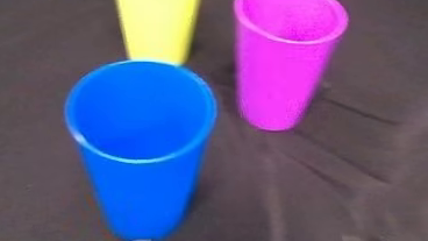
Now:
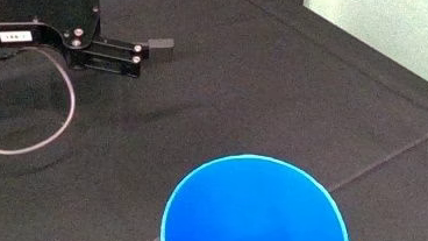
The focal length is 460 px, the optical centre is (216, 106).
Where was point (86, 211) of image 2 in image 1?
out of view
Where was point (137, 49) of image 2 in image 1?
out of view
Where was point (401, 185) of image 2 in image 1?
out of view
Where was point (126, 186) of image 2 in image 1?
out of view
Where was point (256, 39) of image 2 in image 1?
out of view
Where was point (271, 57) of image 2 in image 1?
out of view
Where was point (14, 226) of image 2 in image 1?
out of view
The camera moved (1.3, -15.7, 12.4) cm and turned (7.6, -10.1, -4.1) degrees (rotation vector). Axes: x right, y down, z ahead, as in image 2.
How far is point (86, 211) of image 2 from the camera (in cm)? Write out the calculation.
In image 1: out of view, so can't triangulate
Depth ≈ 34.4 cm
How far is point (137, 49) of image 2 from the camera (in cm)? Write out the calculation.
In image 1: out of view, so can't triangulate
Depth ≈ 32.6 cm
